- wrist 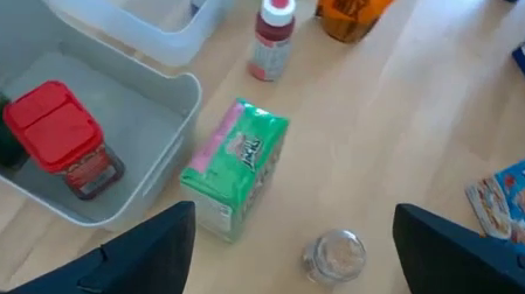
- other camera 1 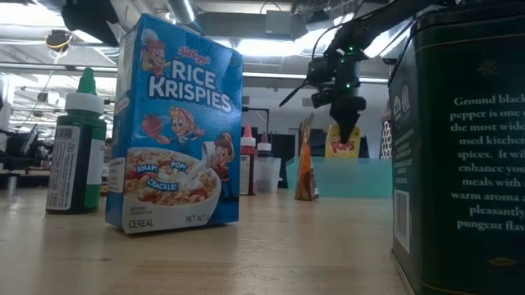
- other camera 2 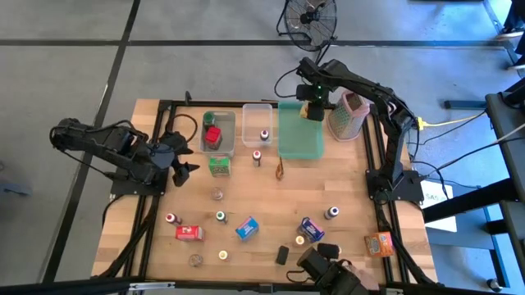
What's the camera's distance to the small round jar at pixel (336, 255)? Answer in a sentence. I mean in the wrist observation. The z-distance from the camera to the small round jar at pixel (336, 255) is 283mm.
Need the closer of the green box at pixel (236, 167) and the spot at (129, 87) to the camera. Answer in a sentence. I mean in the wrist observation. In the depth comparison of the green box at pixel (236, 167) and the spot at (129, 87), the closer one is the green box at pixel (236, 167).
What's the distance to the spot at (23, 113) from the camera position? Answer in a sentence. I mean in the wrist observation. The distance from the camera to the spot at (23, 113) is 265mm.
